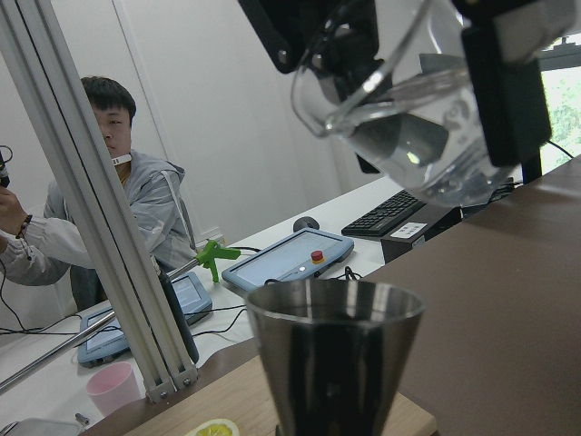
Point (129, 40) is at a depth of 2251 mm.
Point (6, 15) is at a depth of 417 mm.
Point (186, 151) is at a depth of 2502 mm.
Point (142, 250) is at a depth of 518 mm.
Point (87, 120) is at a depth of 467 mm.
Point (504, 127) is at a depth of 121 mm.
